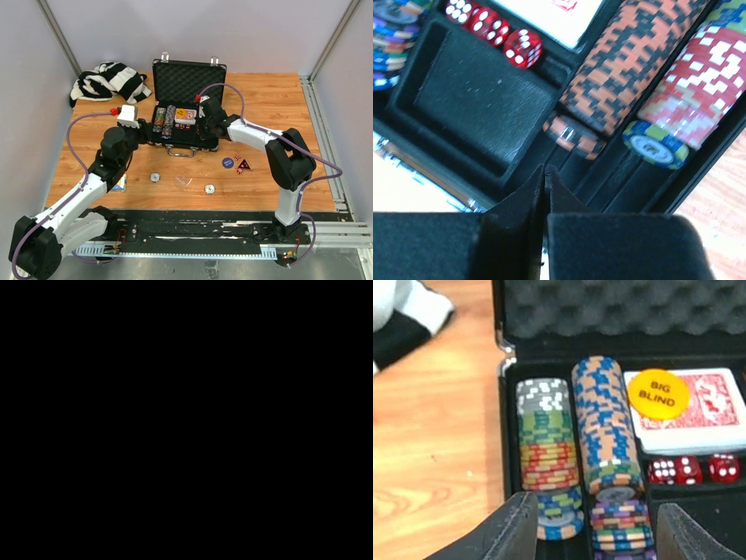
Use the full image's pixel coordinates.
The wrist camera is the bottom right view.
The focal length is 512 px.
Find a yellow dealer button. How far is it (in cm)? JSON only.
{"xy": [660, 391], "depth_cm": 39.9}
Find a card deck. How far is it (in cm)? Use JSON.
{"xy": [696, 412], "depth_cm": 39.6}
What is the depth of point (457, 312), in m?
0.467
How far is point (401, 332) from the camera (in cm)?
42.8
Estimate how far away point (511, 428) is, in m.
0.374
